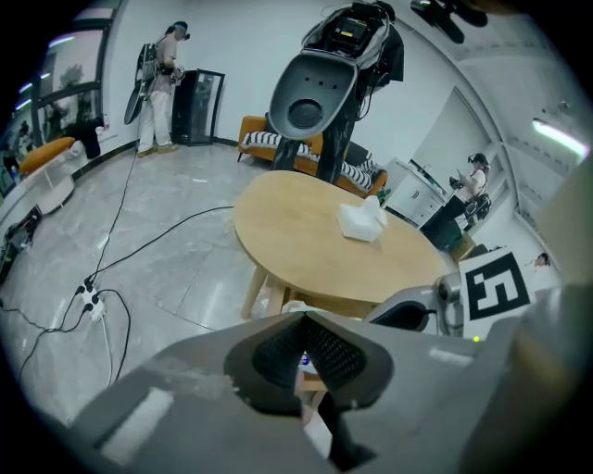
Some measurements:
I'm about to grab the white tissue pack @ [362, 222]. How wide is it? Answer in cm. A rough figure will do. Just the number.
12
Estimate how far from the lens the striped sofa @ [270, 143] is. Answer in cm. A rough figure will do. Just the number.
122
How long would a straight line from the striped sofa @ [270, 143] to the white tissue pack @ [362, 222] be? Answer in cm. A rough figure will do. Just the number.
138
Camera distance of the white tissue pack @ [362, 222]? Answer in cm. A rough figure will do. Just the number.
32
